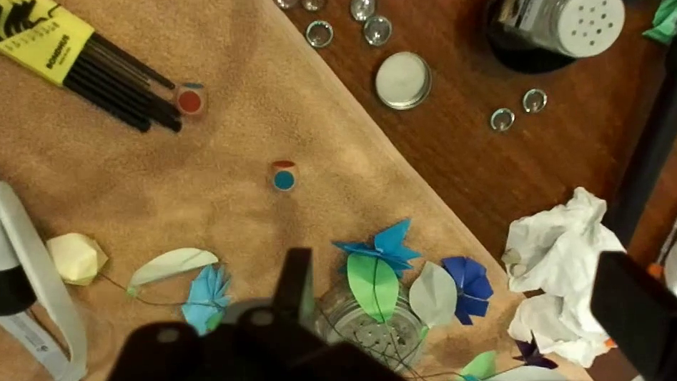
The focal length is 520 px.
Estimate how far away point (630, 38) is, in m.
0.422
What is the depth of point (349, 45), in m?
0.399
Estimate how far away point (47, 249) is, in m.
0.410
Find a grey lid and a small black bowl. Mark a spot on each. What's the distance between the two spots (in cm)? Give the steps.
Grey lid: at (402, 81), depth ~ 41.2 cm
Small black bowl: at (511, 53), depth ~ 38.3 cm
Gap across the image ~ 7.8 cm
Depth gap = 41.2 - 38.3 = 2.9 cm
Straight-line distance = sqrt(gap across the image**2 + depth gap**2) = sqrt(7.8**2 + 2.9**2) = 8.3 cm
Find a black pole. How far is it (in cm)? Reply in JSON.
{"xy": [659, 118], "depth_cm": 42.5}
